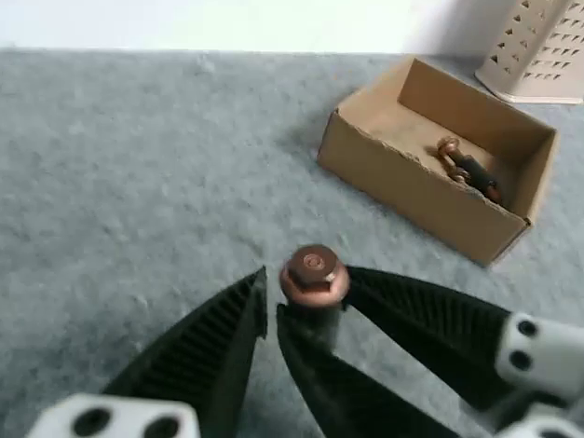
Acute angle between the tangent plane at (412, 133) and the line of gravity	89 deg
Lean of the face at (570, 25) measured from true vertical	2 deg
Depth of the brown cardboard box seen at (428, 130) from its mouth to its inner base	0.05 metres
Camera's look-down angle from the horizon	46 deg
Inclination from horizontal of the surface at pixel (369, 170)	87 deg
